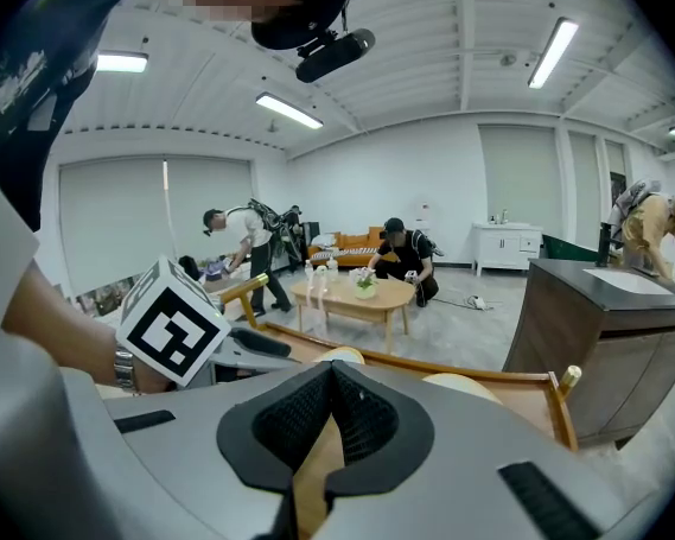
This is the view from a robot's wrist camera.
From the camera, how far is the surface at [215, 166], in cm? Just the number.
266.5
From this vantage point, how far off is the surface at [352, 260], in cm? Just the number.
316.8
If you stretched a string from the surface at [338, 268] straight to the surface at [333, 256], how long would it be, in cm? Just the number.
28.3
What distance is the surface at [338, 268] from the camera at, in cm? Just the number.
351.4
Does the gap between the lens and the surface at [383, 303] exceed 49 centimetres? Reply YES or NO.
YES
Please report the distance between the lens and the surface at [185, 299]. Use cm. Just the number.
9.9
